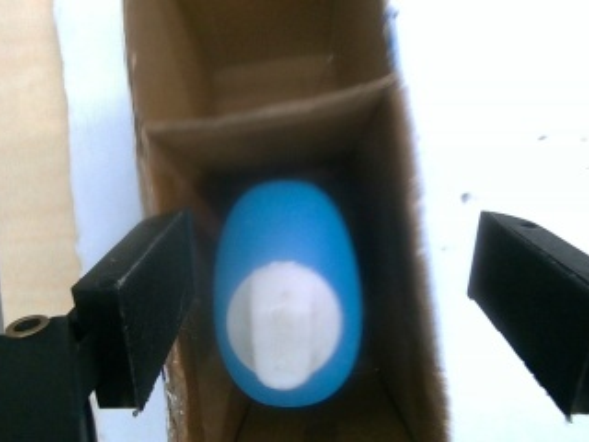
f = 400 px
How far are the box @ (405, 183) and the surface at (330, 80) from each other in cm?
18.7
At what distance from the camera does the surface at (129, 175) appear in cm?
30.2
Depth-wise, which is further back, the surface at (299, 209) or the surface at (54, 19)?
surface at (54, 19)
Estimate the distance from the camera to the box @ (405, 183). (Unit: cm)
14.2
